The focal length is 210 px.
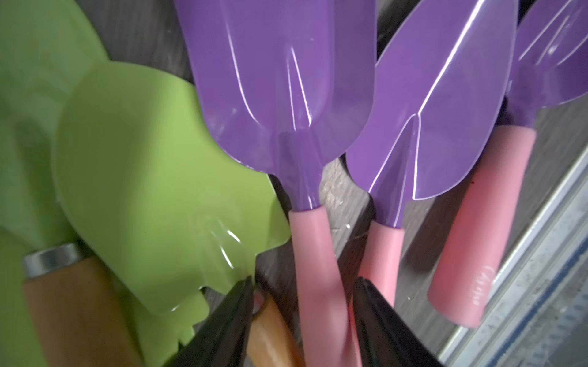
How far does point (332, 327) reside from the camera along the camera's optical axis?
3.18 inches

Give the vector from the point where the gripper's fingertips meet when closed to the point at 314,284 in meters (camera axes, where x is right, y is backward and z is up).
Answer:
(0.006, 0.013, 0.010)

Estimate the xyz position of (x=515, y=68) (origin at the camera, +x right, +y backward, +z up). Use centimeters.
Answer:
(10.1, -9.5, 4.7)

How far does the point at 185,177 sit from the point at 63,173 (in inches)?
1.64

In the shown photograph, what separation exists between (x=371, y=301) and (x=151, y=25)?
0.123 meters

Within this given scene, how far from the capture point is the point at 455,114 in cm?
10.0

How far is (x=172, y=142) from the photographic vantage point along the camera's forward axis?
80 millimetres

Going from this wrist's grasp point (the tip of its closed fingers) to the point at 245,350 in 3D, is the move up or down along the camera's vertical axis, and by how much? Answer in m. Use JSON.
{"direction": "down", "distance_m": 0.020}

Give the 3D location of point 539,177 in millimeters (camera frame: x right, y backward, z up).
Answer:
(152, -129, -1)

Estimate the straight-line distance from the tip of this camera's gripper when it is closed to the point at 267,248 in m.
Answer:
0.024

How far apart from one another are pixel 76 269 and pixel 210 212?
51 millimetres

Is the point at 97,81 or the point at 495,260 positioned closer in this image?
the point at 97,81

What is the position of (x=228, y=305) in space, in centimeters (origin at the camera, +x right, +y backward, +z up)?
(-2.6, -7.5, -4.4)

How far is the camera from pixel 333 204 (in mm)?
106

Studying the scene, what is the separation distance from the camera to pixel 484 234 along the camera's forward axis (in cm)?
10.4

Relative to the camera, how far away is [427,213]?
0.120 m

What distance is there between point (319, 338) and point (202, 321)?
0.215 feet

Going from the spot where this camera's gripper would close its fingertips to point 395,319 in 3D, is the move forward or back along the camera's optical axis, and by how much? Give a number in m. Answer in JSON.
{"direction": "back", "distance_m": 0.027}

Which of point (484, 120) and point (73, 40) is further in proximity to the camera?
point (484, 120)

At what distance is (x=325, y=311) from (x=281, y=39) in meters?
0.102

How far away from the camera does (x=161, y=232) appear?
8.7 cm

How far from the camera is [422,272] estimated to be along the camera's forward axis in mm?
134

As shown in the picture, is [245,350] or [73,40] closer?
[73,40]

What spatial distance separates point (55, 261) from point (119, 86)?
0.065m

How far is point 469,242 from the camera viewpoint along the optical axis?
10.7 cm
